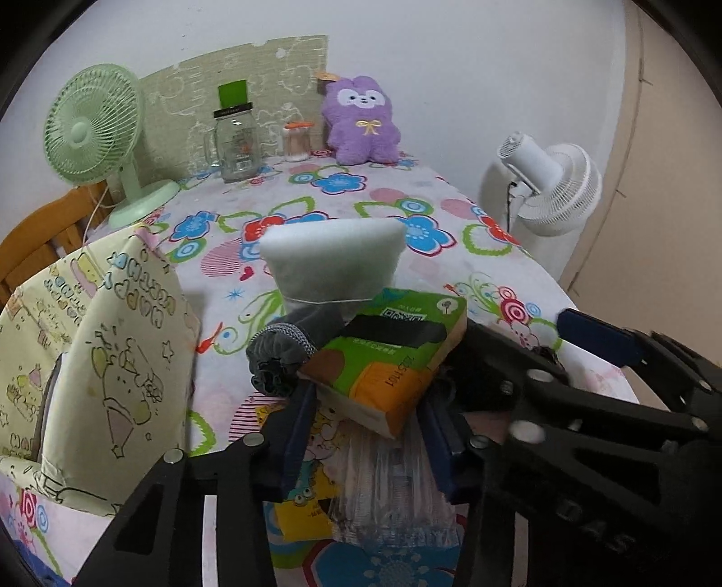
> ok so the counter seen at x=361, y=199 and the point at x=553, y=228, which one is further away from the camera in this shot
the point at x=553, y=228
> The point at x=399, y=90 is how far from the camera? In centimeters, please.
about 46.8 cm
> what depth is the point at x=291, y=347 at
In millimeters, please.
about 133 mm
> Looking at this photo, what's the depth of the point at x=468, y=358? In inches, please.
about 4.5 in
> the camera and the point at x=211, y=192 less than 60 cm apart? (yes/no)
yes
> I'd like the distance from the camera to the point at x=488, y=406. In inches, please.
about 5.6 in
